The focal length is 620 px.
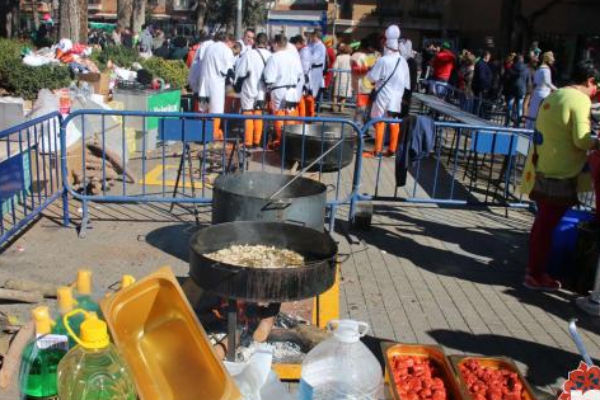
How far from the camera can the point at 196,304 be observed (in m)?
4.52

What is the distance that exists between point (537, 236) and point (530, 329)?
1.06m

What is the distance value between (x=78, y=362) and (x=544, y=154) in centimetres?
472

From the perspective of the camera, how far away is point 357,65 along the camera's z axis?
16.7 meters

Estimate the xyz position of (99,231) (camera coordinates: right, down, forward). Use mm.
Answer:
(-2267, 360, 6884)

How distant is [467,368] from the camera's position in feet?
10.5

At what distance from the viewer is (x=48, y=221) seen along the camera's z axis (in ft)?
23.4

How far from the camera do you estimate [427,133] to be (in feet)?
25.0

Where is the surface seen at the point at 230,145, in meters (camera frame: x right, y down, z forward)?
(-1.37, -1.08, 12.12)

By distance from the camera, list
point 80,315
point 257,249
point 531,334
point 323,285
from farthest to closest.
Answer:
point 531,334 > point 257,249 > point 323,285 > point 80,315

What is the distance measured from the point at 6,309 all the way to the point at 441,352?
138 inches

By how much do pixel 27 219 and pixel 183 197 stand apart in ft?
6.18

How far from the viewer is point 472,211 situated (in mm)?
8798

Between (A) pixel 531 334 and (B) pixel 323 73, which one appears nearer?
(A) pixel 531 334

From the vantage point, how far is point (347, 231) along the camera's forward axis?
7.37m

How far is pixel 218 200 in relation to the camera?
538cm

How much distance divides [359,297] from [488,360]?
7.79 ft

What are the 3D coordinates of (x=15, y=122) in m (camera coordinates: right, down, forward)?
(-4.77, -1.30, 10.16)

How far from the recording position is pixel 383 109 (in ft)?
37.7

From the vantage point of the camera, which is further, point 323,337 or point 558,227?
point 558,227

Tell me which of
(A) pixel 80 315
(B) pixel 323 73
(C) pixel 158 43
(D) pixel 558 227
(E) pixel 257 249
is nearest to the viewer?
(A) pixel 80 315

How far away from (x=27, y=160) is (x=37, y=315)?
5.41m

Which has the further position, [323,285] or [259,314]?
[259,314]
